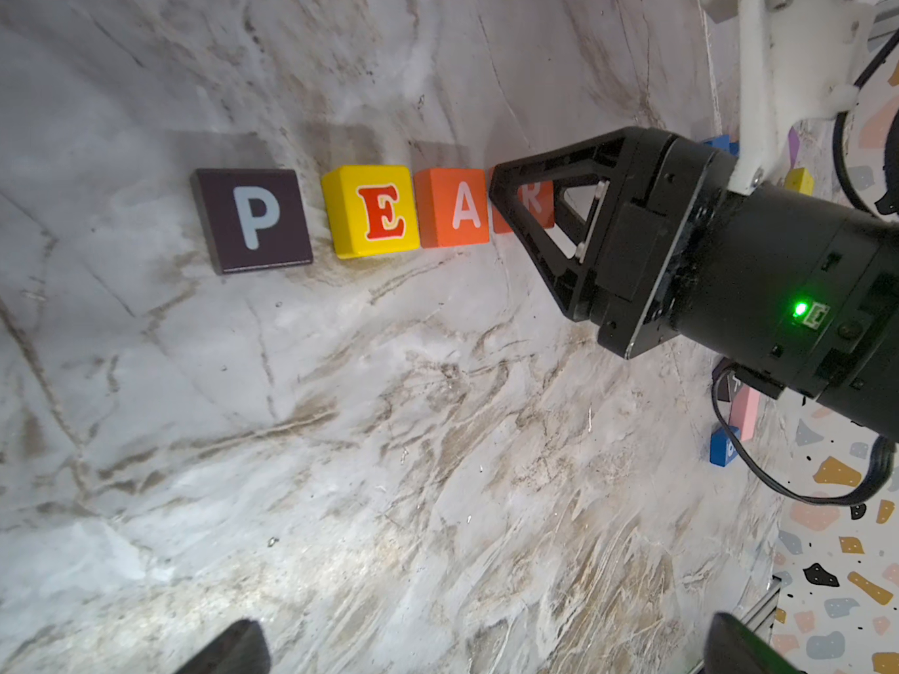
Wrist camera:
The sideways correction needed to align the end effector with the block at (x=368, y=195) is 4.3 cm to the left.
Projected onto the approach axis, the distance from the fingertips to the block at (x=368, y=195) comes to 11.0 cm.
